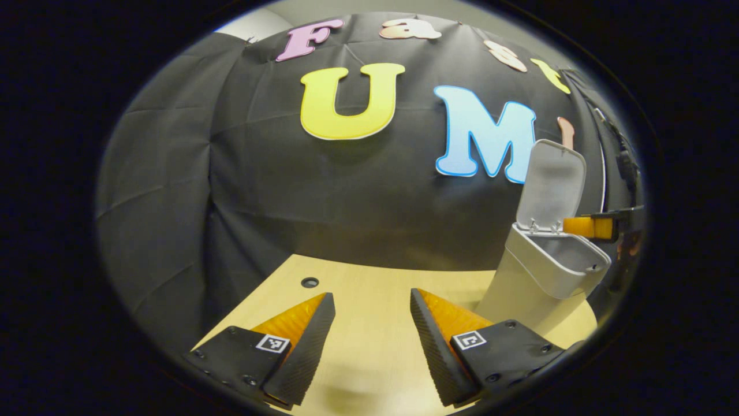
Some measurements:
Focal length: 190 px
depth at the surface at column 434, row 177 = 47.1 cm.
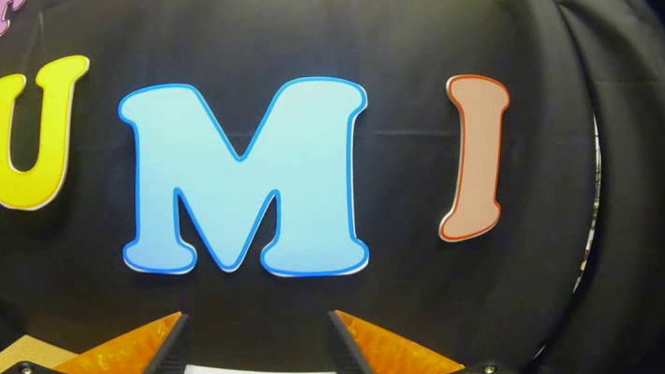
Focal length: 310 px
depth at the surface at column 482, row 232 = 44.8 cm.
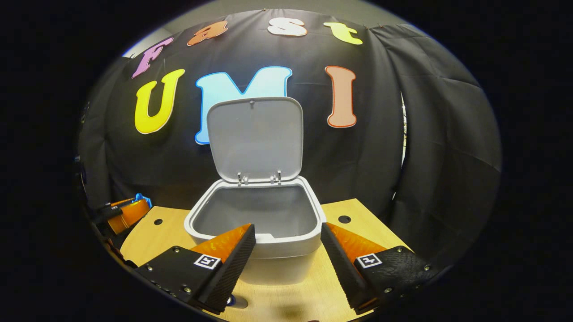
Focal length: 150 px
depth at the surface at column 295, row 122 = 23.4 cm.
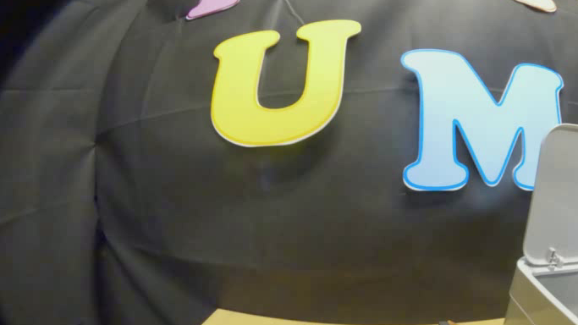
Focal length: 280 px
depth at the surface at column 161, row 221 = 59.9 cm.
